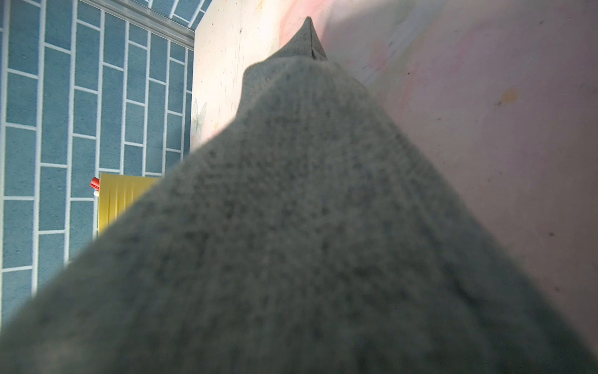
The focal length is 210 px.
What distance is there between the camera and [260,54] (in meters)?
0.281

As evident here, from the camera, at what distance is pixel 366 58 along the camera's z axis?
0.160 m

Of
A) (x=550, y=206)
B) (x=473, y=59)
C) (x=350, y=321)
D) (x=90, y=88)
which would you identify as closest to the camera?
(x=350, y=321)

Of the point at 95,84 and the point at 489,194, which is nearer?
the point at 489,194

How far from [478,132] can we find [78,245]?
674 millimetres

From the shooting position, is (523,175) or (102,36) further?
(102,36)

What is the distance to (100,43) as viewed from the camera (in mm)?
451

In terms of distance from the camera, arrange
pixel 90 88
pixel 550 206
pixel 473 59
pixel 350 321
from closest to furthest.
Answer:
pixel 350 321
pixel 550 206
pixel 473 59
pixel 90 88

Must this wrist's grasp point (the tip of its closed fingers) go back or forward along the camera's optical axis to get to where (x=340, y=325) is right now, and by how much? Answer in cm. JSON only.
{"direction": "back", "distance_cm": 3.6}

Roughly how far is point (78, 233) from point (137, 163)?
0.580 ft

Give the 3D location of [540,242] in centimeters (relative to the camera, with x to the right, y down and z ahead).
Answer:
(10.6, 2.0, 9.3)

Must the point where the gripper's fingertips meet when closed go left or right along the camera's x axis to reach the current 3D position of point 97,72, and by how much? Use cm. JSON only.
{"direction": "left", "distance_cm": 43.8}

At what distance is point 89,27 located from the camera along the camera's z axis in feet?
1.439

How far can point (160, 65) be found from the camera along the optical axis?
522 millimetres

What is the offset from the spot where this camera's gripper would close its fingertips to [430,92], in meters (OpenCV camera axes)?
(0.077, -0.108, 0.032)

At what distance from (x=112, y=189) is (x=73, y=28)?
0.352 metres

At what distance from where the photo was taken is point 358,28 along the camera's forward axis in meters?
0.165

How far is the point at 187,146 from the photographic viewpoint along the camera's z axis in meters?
0.571

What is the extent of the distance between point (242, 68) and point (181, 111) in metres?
0.333

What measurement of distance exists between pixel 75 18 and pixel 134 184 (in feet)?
1.186

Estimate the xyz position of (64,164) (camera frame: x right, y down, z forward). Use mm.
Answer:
(-482, -55, 426)

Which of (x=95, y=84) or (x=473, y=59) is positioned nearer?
(x=473, y=59)

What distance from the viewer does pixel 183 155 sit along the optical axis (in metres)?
0.567

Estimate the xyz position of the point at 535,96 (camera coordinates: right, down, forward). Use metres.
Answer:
(0.106, -0.042, 0.095)

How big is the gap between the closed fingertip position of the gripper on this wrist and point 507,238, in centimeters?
10.3

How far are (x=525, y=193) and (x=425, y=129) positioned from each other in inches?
2.18

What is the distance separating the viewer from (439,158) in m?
0.123
